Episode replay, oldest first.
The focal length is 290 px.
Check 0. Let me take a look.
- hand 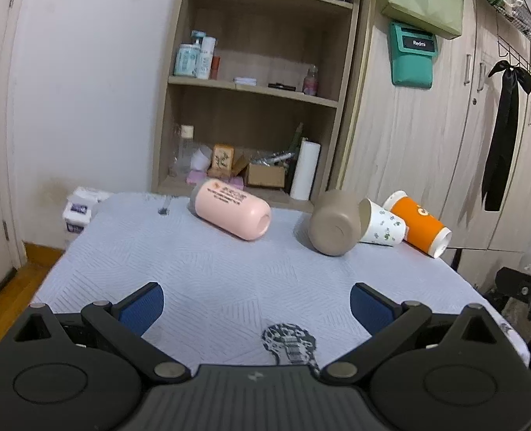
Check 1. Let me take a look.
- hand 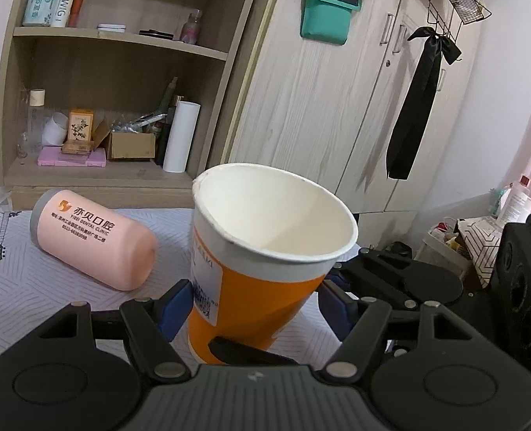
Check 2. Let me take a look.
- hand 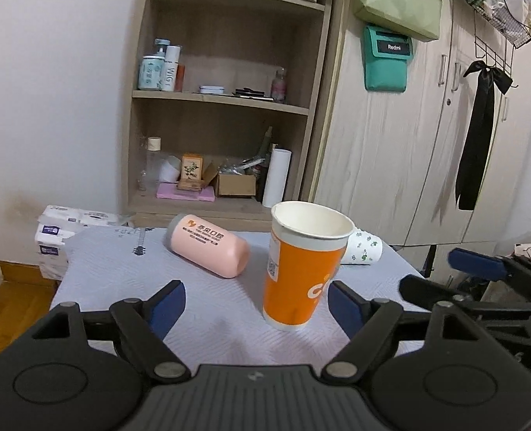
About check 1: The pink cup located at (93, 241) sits 0.199 m from the camera.
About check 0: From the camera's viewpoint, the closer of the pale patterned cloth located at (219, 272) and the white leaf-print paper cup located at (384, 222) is the pale patterned cloth.
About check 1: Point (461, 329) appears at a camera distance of 0.071 m.
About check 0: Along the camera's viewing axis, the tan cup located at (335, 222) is 0.386 m out.
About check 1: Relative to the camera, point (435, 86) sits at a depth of 0.677 m.
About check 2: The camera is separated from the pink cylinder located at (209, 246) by 0.379 m.
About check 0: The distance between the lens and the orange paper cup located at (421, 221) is 0.483 m.
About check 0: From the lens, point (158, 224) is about 0.393 m away.
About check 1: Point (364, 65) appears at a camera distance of 0.670 m.
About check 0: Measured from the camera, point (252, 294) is 0.296 m away.
